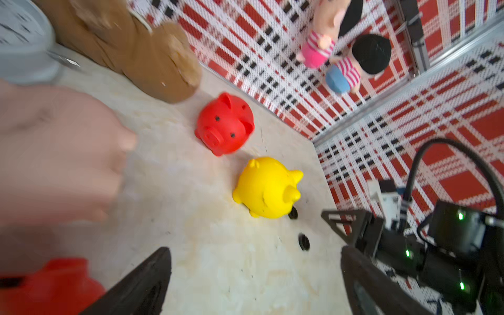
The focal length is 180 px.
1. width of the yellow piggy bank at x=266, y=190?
Approximately 0.107 metres.
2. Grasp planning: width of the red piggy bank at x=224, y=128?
Approximately 0.107 metres.
